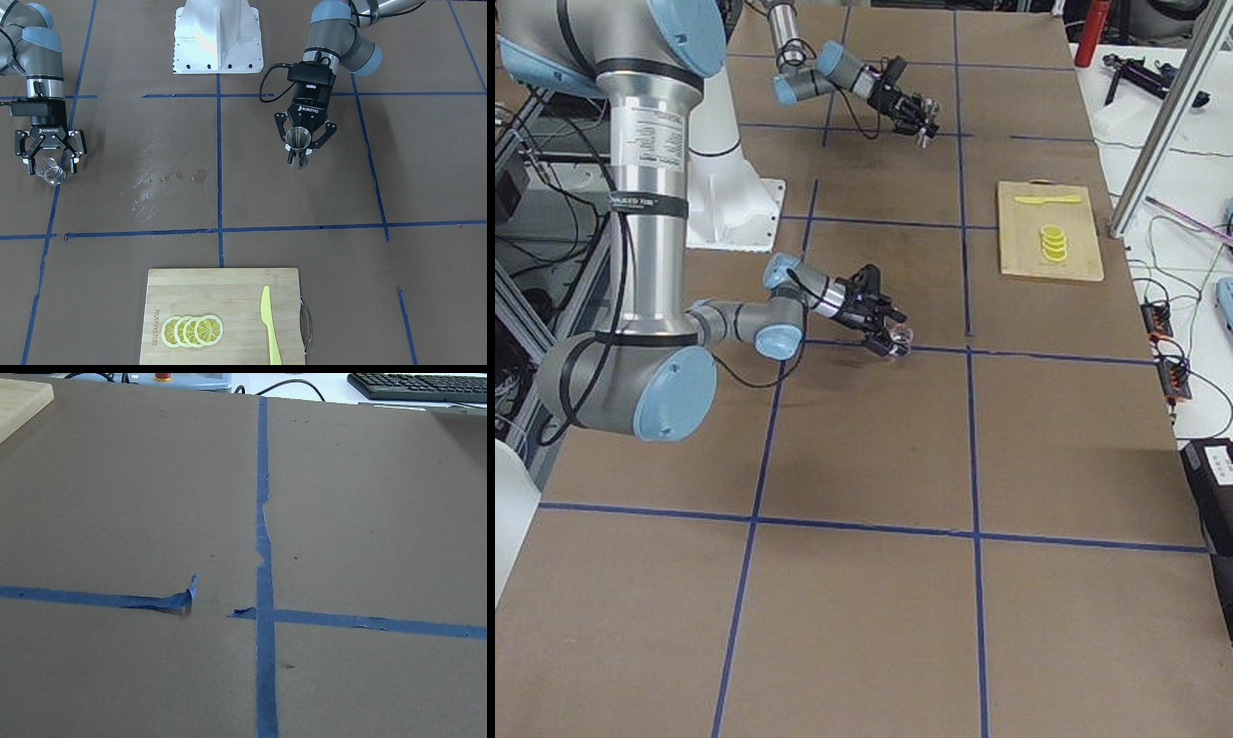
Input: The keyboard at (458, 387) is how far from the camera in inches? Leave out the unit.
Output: 41.2
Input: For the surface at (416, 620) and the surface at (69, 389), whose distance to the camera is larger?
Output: surface at (69, 389)
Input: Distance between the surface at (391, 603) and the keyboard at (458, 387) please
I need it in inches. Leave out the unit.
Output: 36.4
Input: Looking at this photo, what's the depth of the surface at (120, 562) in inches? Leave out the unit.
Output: 11.8
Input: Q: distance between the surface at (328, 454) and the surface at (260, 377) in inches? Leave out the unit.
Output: 24.8
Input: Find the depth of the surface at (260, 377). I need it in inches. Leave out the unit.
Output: 40.7
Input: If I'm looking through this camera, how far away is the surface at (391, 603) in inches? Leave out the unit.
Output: 11.5
